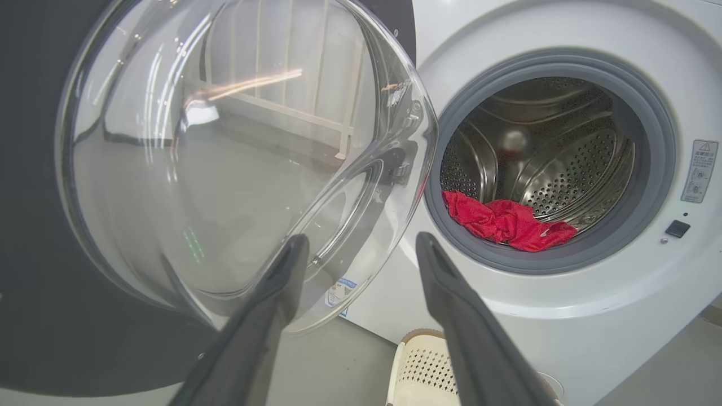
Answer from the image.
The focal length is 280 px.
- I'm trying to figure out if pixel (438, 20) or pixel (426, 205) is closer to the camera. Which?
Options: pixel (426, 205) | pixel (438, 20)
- pixel (438, 20)
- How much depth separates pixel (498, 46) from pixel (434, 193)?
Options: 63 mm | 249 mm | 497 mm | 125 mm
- 125 mm
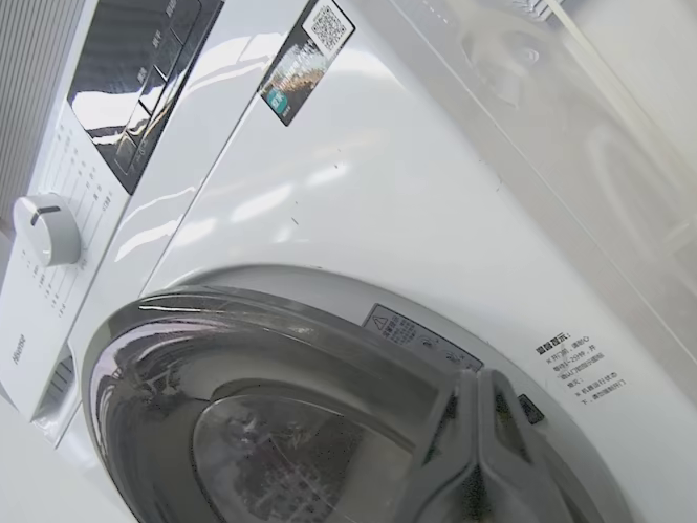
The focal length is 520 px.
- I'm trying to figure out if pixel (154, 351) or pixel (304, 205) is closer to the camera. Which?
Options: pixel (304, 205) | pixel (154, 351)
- pixel (304, 205)
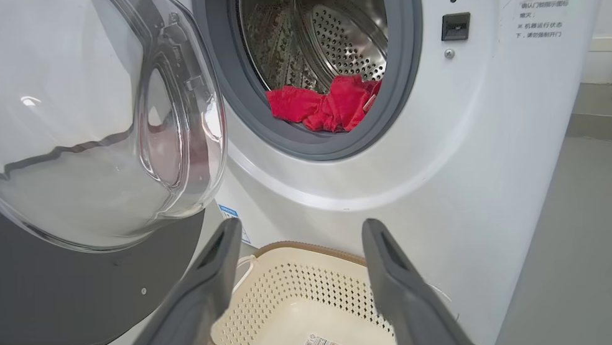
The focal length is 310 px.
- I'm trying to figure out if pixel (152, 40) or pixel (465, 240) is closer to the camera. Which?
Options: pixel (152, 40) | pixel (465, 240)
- pixel (152, 40)
